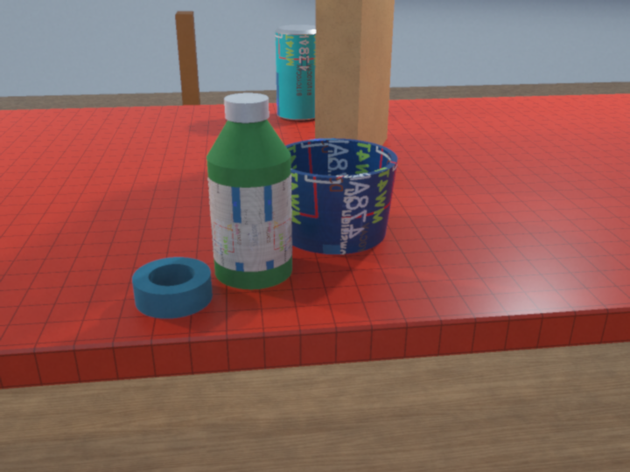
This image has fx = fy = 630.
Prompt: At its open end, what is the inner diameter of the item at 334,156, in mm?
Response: 94 millimetres

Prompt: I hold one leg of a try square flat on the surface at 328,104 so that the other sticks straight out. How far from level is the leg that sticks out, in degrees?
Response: 0 deg

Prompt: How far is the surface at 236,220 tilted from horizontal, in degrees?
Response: 90 deg

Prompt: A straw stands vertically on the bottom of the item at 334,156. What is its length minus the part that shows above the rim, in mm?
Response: 64 millimetres

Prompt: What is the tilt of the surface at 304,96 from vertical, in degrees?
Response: 0 deg

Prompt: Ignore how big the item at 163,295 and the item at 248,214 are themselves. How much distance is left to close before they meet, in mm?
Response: 11 millimetres

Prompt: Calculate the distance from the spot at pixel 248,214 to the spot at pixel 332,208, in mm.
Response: 81 millimetres

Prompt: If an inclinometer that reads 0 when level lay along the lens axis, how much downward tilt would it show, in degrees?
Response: 25 deg

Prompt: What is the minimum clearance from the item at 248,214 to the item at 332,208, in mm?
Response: 15 millimetres

